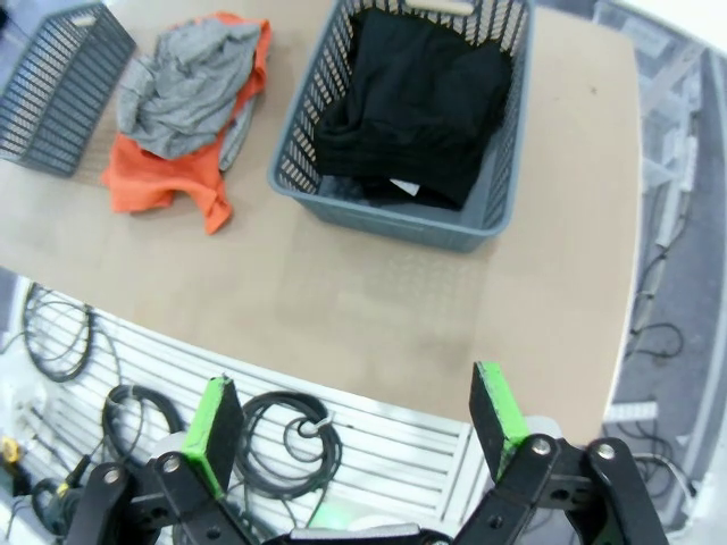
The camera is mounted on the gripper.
foreground pick, the spot at pixel 201,66 vs the spot at pixel 272,57	the spot at pixel 201,66
the spot at pixel 102,411 range from camera	62.8 centimetres
3D dist the spot at pixel 201,66 to the spot at pixel 210,367	45.5 centimetres
depth to the spot at pixel 667,34	119.1 centimetres
